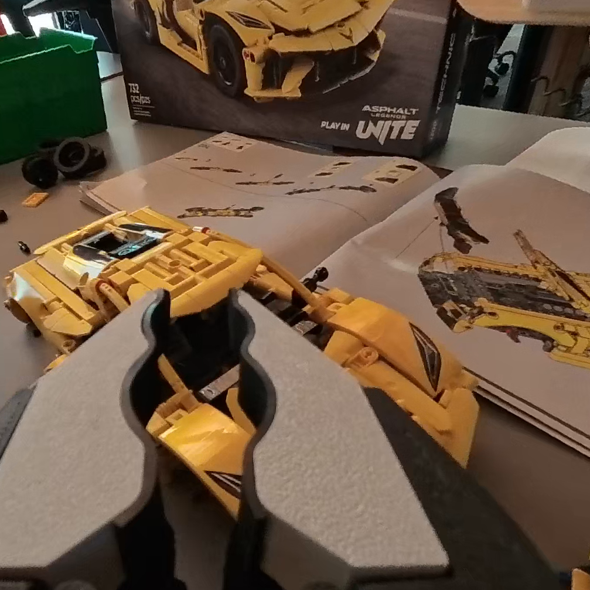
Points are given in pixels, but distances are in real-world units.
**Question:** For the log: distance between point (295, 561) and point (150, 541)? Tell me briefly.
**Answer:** They're about 14.1 cm apart.

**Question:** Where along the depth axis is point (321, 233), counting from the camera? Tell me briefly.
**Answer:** Looks like 34.4 cm.

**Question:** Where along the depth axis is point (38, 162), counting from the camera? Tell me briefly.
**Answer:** Maybe 45.6 cm.

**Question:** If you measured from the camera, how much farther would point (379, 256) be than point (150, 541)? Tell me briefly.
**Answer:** Looks like 14.5 cm.

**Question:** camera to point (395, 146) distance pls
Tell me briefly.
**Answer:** About 47.8 cm from the camera.

